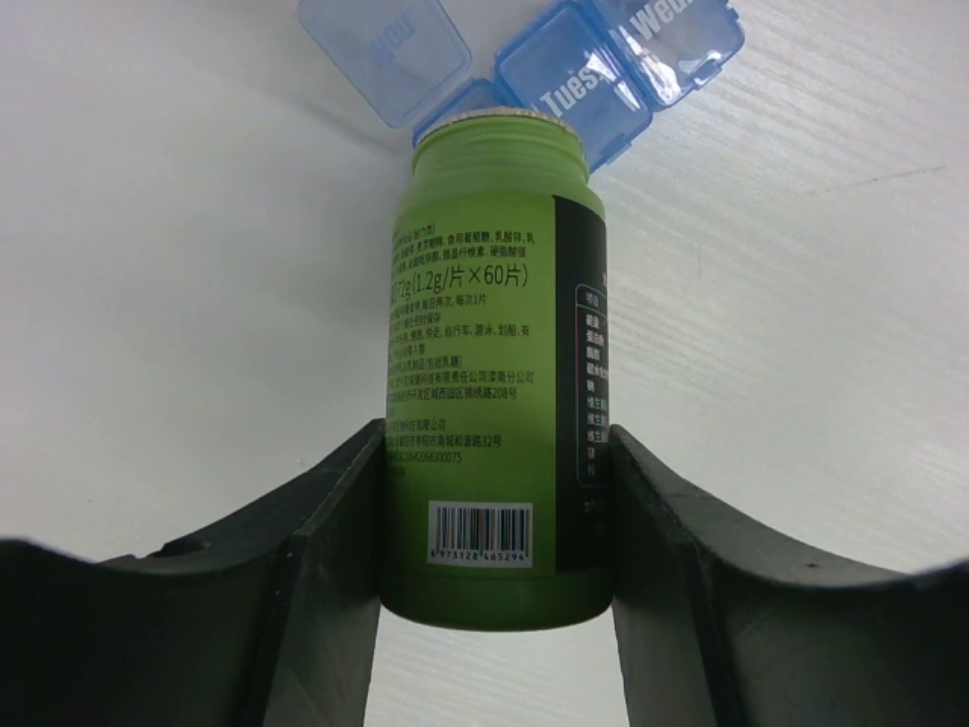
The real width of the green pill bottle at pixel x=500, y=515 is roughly 4.3 cm.
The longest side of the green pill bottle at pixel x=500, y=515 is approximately 9.7 cm.
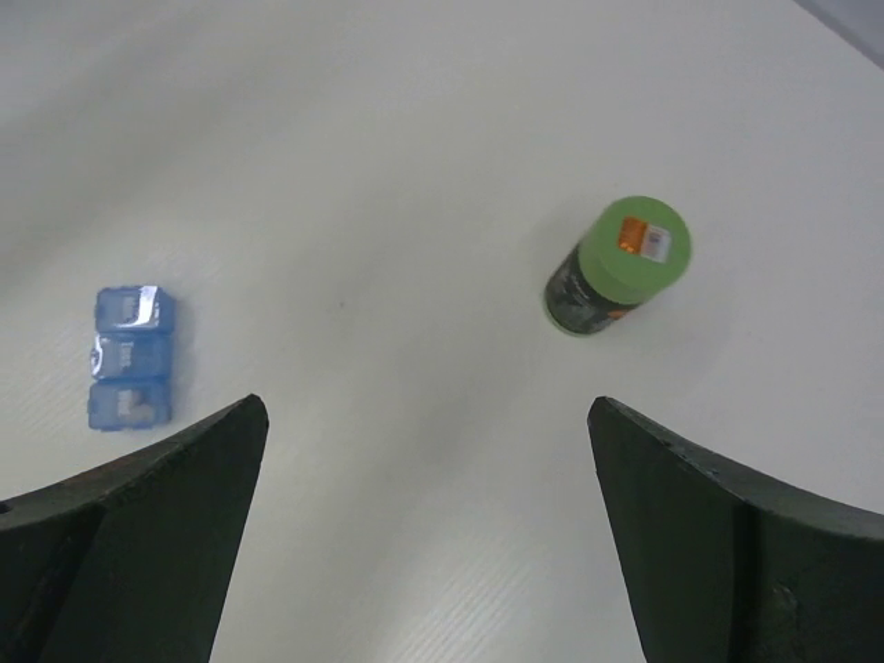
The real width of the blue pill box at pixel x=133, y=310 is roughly 2.8 cm.
